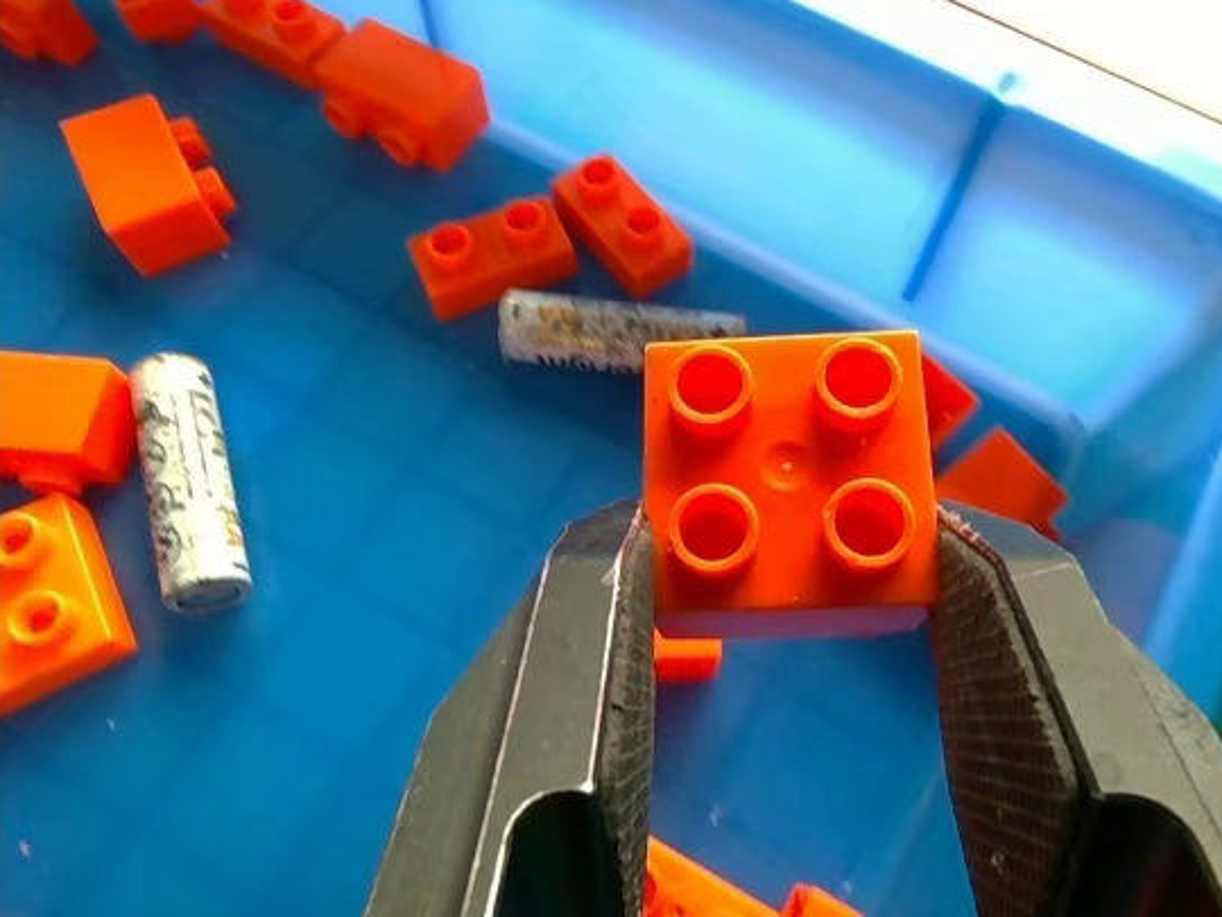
Question: What's the actual width across the orange brick @ [790, 472]? Measure in cm.
Answer: Roughly 3.1 cm

Question: depth check: the orange brick @ [790, 472] vs the silver-grey battery @ [195, 528], which is farther
Answer: The silver-grey battery

